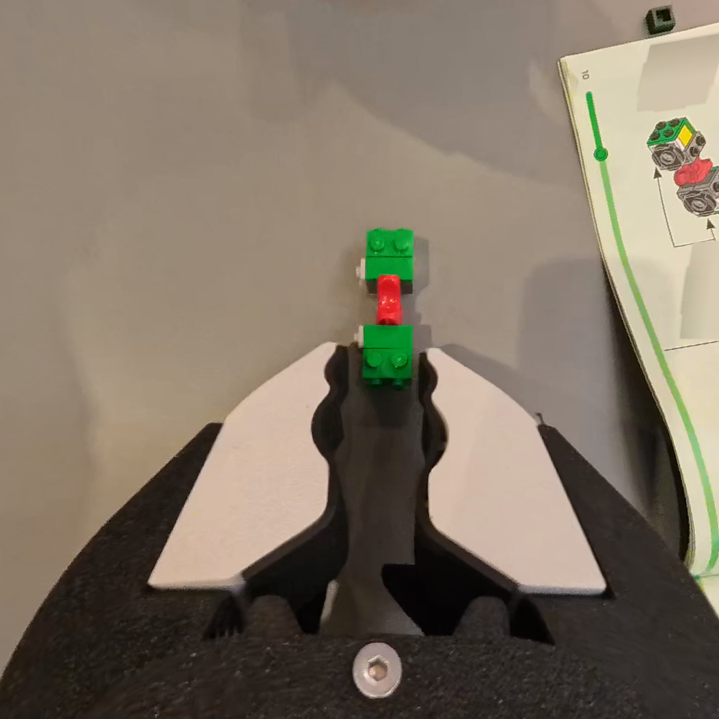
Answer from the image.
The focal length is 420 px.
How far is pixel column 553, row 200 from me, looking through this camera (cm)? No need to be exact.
Close to 15 centimeters.

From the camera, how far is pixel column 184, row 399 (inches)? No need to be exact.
That's 6 inches.

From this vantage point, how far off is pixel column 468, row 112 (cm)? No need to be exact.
Depth: 16 centimeters.

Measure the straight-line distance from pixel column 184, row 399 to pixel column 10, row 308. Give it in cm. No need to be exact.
Around 8 centimeters.

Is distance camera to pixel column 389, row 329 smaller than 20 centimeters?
Yes

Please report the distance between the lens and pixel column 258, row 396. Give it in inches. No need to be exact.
Maybe 4 inches.

